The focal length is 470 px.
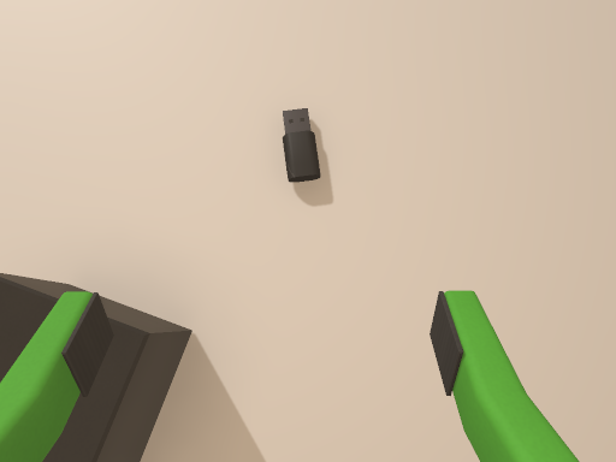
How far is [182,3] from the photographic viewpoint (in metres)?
0.23

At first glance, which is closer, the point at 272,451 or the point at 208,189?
the point at 272,451

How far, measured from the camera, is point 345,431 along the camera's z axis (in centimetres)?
19.7

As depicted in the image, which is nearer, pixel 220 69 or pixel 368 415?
pixel 368 415

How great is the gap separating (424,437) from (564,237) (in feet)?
0.36

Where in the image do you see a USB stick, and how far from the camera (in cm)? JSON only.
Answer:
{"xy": [300, 147], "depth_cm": 21.2}

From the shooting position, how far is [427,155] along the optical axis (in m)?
0.22

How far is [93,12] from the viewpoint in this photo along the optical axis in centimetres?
23.4

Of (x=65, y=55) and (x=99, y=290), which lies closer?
(x=99, y=290)

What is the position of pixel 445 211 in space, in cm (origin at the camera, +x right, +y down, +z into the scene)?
(6.4, -0.9, 21.6)

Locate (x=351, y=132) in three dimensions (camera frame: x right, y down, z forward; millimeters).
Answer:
(21, -47, 223)

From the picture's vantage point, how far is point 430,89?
227 millimetres

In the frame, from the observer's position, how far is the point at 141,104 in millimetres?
225

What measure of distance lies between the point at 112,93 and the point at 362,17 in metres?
0.13

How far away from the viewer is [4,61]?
228 millimetres

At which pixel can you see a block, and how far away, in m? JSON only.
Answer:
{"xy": [120, 377], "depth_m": 0.143}

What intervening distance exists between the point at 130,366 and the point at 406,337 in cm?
11.5

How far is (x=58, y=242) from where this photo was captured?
0.21 metres

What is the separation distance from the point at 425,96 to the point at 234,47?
0.319 feet
